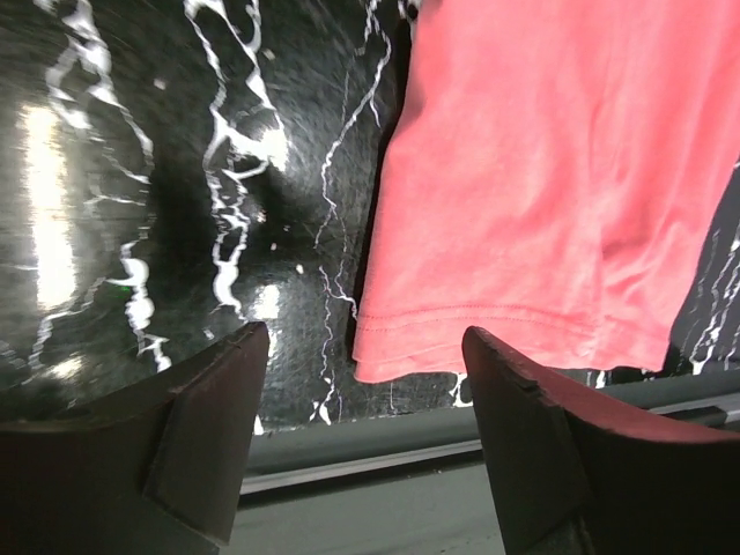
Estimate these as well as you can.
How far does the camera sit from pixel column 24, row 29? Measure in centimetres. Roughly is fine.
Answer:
about 14 centimetres
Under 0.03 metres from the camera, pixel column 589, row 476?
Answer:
nope
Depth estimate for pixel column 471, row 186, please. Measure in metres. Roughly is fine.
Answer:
about 0.20 metres
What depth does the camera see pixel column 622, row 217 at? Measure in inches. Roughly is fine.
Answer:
about 10 inches
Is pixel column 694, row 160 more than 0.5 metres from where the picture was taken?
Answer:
nope
